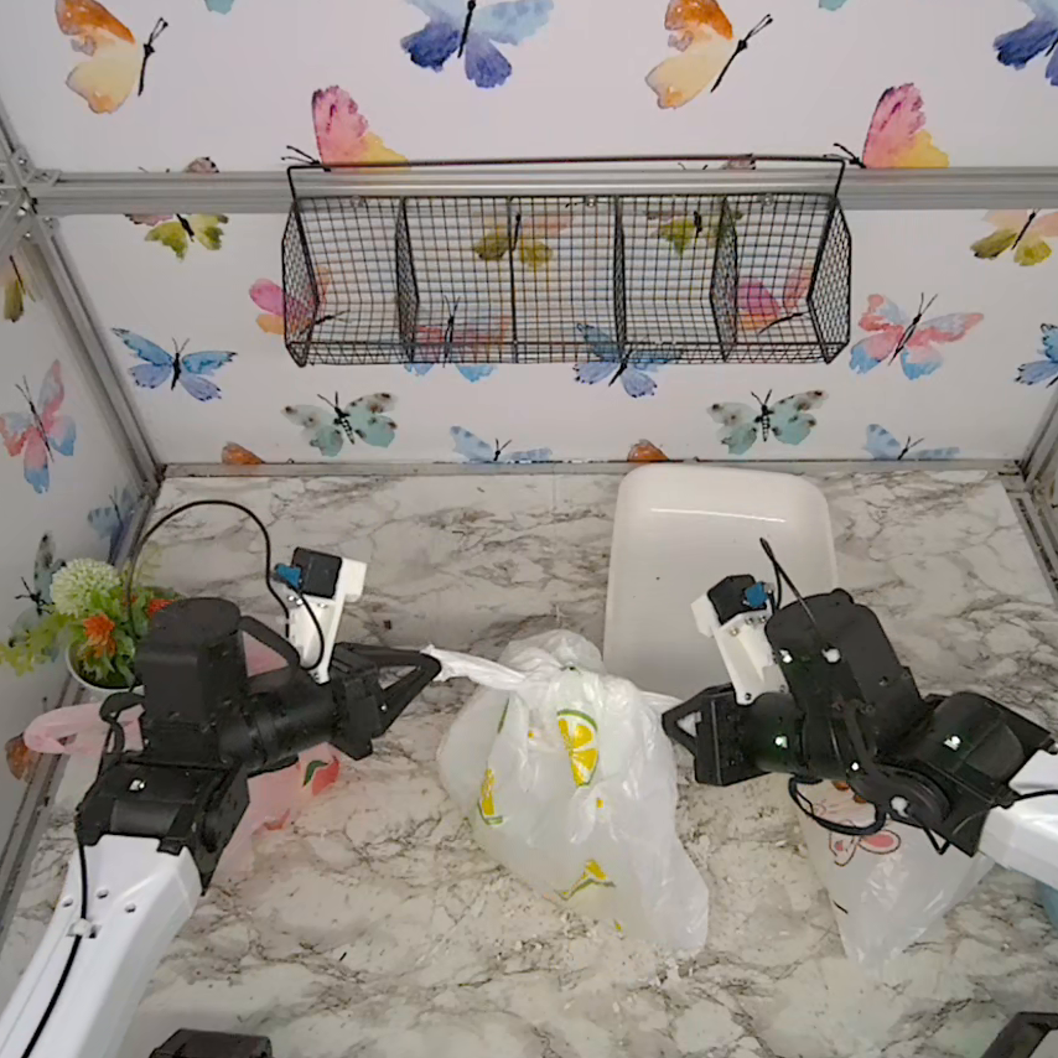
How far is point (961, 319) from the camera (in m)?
1.105
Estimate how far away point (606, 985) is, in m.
0.834
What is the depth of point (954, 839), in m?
0.547
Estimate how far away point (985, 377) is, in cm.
116.3
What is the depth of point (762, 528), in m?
1.172
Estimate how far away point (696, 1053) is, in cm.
79.6
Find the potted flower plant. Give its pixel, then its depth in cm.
(96, 626), 83.8 cm
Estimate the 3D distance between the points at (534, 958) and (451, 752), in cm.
20.3
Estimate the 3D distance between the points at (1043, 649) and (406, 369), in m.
0.817
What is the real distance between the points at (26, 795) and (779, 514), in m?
0.908
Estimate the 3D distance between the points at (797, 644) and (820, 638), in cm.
1.6
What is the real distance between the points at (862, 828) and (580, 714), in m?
0.220
